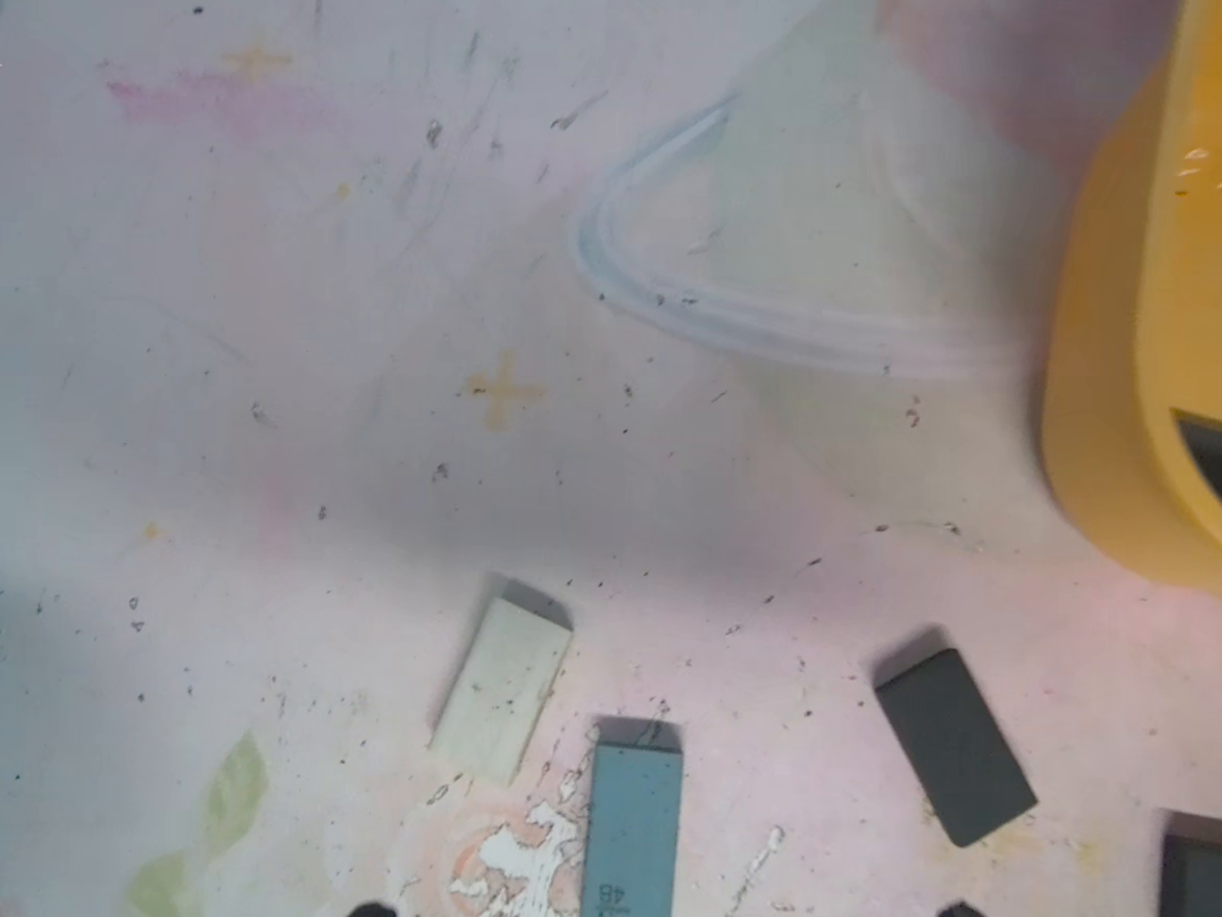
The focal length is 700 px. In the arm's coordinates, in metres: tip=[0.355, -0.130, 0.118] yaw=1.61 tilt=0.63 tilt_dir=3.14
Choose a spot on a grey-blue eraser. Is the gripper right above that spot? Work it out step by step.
Grey-blue eraser: at (640, 777)
Going straight down, the gripper lands at: (664, 753)
Offset right in the picture ≈ -0.006 m
Offset up in the picture ≈ -0.006 m
Picture right, in the arm's axes = (cos(yaw), sin(yaw)) = (cos(1.61), sin(1.61)) = (-0.039, 0.999)
Picture up, in the arm's axes = (-sin(yaw), cos(yaw)) = (-0.999, -0.039)
Move = offset right × picture right + offset up × picture up = -0.006 × (-0.039, 0.999) + (-0.006) × (-0.999, -0.039) = (0.006, -0.006) m
New position = tip + move = (0.355, -0.130) + (0.006, -0.006) = (0.361, -0.136) m
Distance to move = √(0.006² + (-0.006)²) = 0.008 m
Lined up (within 0.02 m)? 0.008 < 0.02, so yes
